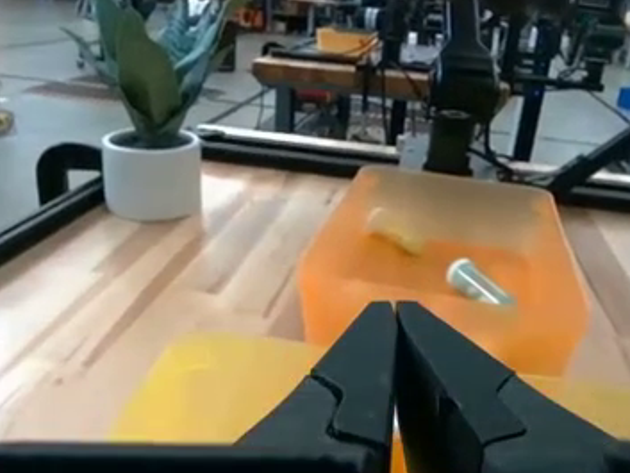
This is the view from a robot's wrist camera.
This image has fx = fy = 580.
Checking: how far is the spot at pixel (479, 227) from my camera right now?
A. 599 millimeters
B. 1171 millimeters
A
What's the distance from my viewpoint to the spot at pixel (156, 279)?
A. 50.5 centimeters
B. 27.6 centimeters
A
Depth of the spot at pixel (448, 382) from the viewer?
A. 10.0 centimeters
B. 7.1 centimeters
B
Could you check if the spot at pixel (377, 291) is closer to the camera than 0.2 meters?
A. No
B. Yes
A
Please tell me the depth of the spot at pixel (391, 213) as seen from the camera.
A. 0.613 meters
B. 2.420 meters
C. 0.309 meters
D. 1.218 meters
A
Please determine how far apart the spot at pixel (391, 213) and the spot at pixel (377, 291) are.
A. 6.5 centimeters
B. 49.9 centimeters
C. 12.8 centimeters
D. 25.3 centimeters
D
